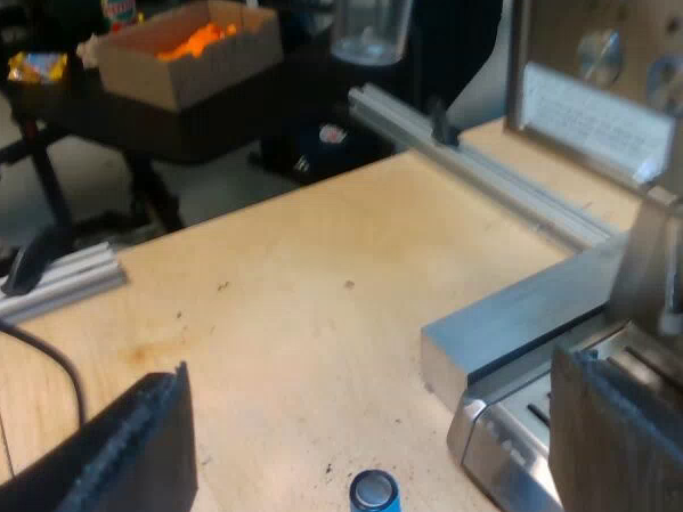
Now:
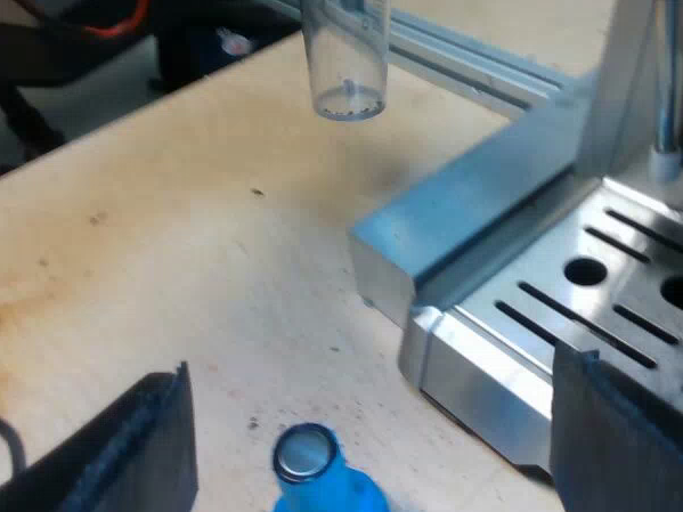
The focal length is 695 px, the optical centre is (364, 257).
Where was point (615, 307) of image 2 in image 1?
hidden
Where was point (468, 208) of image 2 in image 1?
[518, 327]
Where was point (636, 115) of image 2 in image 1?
[655, 280]
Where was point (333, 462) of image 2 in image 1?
[393, 501]
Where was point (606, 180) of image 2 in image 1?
[630, 324]
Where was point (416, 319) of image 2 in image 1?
[466, 408]
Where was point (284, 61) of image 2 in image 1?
[381, 177]
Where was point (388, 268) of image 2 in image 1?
[449, 364]
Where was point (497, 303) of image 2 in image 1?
[530, 406]
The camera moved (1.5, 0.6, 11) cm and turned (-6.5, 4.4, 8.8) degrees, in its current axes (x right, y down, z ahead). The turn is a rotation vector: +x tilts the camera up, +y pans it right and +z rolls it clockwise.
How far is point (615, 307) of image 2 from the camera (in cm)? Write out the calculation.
Same point in image 1: hidden, so can't triangulate
Depth: about 29.6 cm
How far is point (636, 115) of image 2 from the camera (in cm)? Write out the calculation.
Same point in image 1: (655, 280)
Lens distortion: small
Without the rotation = (655, 280) rotated by (6.5, -4.4, -8.8) degrees = (590, 162)
Shift in y = 162 - 115 = 47 px
Pixels from centre = 162 - 257 = -95 px
Depth = (focal length * move down - pixels from centre * move ahead) / shift = (695 * 0.6 - (-95) * 11) / 47 = (417 - (-1045)) / 47 = 1462 / 47 = 31.1 cm
